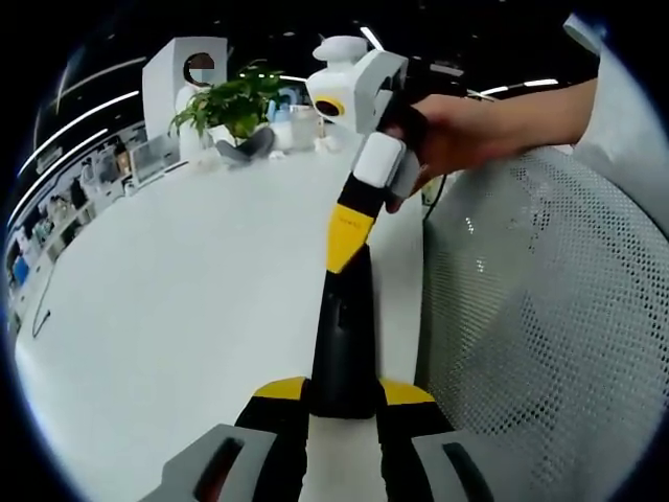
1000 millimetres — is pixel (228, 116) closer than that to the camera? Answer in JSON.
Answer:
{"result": true}
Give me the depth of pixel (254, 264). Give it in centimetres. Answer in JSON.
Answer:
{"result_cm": 20}
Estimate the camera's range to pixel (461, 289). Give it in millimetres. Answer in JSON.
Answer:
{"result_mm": 162}
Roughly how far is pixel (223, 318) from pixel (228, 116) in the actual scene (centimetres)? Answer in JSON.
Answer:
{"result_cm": 60}
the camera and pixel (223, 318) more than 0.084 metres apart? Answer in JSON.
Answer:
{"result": true}
